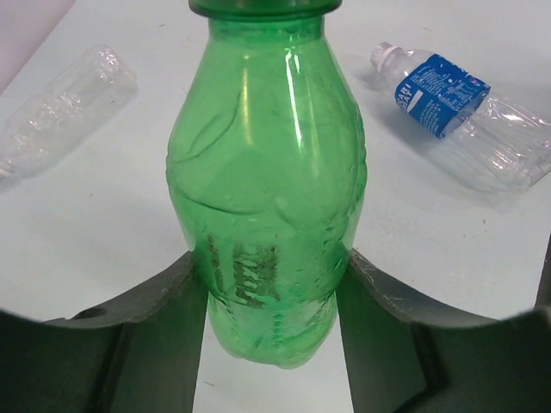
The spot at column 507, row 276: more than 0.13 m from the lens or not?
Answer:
Yes.
